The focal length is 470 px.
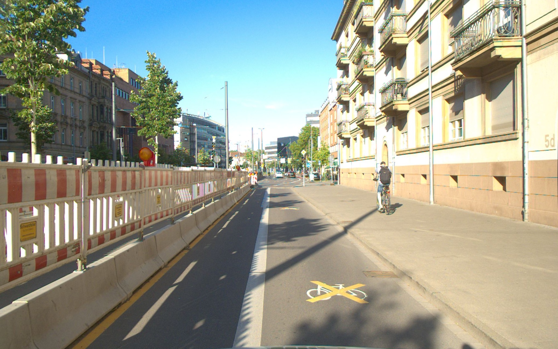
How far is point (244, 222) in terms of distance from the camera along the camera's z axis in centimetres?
1449

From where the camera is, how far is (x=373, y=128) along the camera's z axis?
3228 cm

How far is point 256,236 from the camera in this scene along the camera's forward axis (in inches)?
445

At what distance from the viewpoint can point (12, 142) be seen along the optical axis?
57060 mm

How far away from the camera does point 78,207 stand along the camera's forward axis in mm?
4720

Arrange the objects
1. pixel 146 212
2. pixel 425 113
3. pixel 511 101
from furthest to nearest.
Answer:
pixel 425 113, pixel 511 101, pixel 146 212

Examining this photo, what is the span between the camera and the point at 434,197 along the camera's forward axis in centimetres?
1944

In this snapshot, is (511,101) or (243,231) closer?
(243,231)

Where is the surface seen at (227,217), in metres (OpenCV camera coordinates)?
(-1.94, 1.49, 16.09)

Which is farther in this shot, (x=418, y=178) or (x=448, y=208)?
(x=418, y=178)

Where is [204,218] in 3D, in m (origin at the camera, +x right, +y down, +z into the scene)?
(-2.15, 1.22, 12.81)

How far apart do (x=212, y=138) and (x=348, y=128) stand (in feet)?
42.2

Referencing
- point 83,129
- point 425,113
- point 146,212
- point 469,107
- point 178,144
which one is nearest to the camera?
point 146,212

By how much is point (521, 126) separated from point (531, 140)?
2.04ft

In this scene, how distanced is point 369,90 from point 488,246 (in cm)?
2584

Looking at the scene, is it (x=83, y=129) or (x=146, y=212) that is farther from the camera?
(x=83, y=129)

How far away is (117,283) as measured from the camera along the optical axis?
5.51m

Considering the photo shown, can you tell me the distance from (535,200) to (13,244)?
40.0 ft

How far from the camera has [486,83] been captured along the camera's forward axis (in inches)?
589

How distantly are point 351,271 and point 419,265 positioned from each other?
3.58ft

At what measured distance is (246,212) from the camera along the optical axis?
18068mm

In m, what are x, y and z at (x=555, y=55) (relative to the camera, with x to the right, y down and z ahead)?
(6.50, -2.65, 11.24)

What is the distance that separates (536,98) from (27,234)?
12.1m
